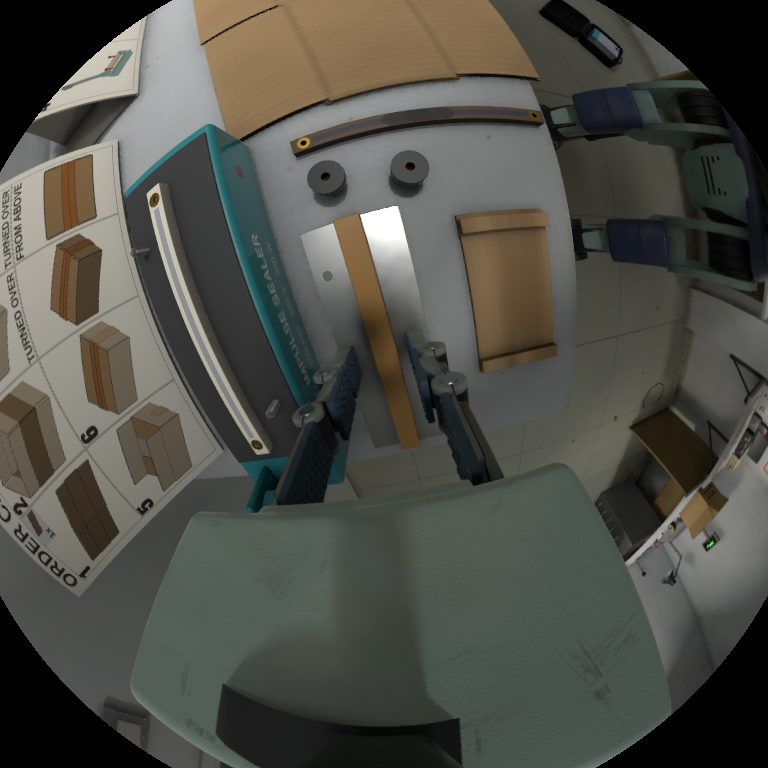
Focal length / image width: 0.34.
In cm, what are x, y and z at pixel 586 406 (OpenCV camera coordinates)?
(115.1, 12.8, 119.2)

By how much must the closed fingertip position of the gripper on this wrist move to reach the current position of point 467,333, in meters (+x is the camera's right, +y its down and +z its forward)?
(0.073, -0.033, 0.049)

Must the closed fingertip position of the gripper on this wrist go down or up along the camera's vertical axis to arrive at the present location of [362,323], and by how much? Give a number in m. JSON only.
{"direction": "up", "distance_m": 0.038}

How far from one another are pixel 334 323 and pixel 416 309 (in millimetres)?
68

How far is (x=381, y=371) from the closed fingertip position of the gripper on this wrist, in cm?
5.2

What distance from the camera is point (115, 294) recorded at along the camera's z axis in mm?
153

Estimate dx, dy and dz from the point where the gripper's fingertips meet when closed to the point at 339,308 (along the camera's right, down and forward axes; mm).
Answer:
(-35, -50, 36)

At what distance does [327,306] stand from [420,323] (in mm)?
77

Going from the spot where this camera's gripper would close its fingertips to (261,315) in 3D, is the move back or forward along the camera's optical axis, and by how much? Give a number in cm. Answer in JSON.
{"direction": "back", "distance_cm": 2.4}

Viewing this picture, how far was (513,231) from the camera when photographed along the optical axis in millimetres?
170

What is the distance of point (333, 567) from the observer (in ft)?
0.12

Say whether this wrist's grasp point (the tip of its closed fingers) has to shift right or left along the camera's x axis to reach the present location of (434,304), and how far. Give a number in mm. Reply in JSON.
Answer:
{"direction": "right", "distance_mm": 42}

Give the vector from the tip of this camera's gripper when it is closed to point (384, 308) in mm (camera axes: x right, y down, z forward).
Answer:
(1, -46, 26)

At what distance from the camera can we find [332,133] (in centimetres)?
12.9

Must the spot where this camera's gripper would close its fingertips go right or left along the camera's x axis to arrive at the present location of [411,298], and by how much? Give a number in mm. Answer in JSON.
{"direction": "right", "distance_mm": 23}

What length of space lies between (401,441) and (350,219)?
0.670 feet

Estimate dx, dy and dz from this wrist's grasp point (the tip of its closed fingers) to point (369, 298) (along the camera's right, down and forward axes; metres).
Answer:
(-0.010, -0.053, 0.022)

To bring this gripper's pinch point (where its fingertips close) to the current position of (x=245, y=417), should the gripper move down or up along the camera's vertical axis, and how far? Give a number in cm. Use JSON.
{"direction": "down", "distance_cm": 3.5}

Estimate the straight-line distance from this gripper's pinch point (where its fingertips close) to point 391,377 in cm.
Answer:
5.5

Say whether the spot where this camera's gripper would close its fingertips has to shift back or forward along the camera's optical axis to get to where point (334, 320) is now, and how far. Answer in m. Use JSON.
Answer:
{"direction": "forward", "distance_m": 0.041}
